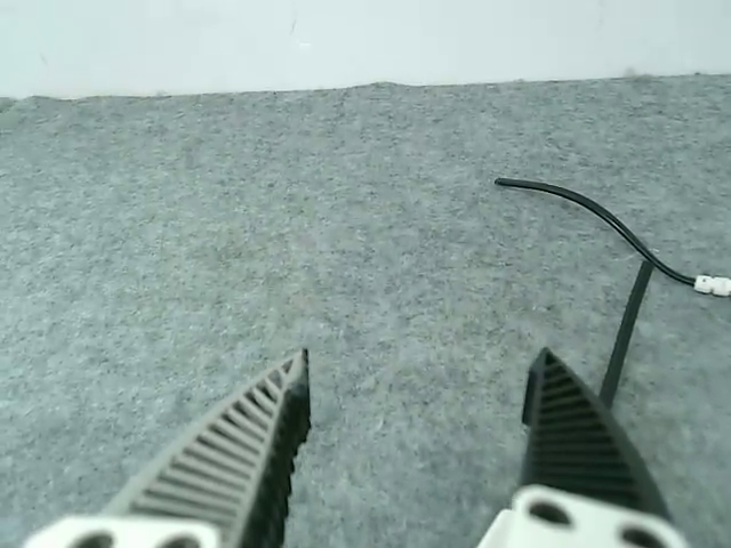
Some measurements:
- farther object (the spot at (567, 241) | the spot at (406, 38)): spot at (406, 38)
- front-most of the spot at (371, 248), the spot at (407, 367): spot at (407, 367)
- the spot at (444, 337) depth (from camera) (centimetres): 24.6
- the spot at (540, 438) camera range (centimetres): 9.0
